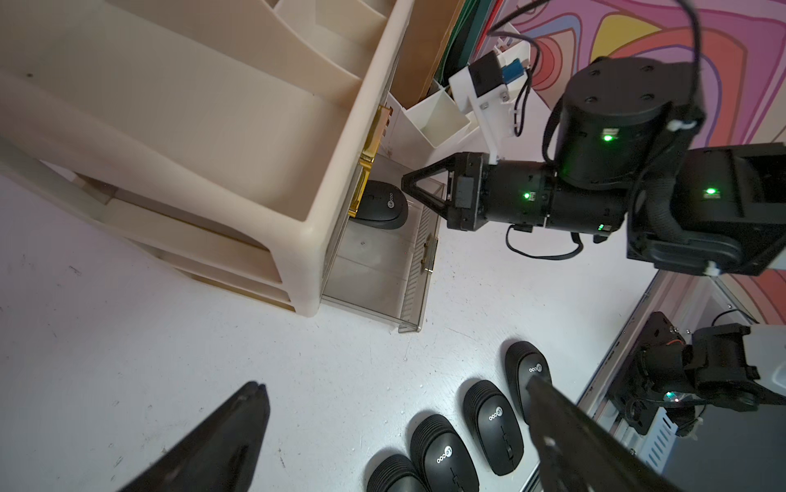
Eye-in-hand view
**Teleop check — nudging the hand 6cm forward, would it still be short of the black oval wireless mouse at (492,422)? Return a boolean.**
True

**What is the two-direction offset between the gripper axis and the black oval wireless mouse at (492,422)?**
12.1cm right; 24.7cm down.

